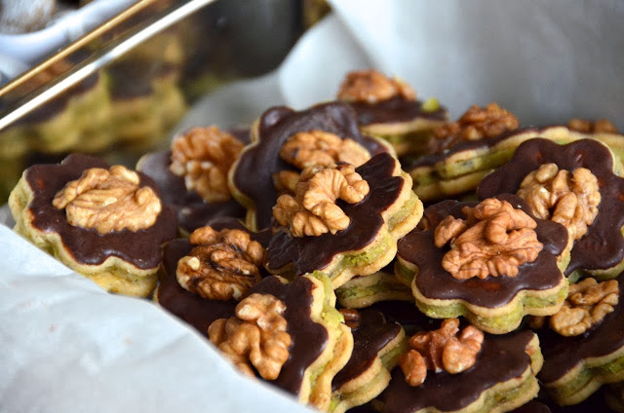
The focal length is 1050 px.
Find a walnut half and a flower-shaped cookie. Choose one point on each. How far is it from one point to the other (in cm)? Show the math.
Walnut half: pixel (487, 241), depth ≈ 28.1 cm
Flower-shaped cookie: pixel (97, 221), depth ≈ 30.5 cm
Offset in the image plane ≈ 11.0 cm
Depth offset = 30.5 - 28.1 = 2.4 cm
Total distance = √(offset in the image plane² + depth offset²) = √(11.0² + 2.4²) = 11.3 cm
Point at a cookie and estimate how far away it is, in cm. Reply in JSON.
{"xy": [486, 263], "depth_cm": 27.9}
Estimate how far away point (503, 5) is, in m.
0.40
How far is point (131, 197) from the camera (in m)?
0.32
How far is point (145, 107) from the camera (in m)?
0.39
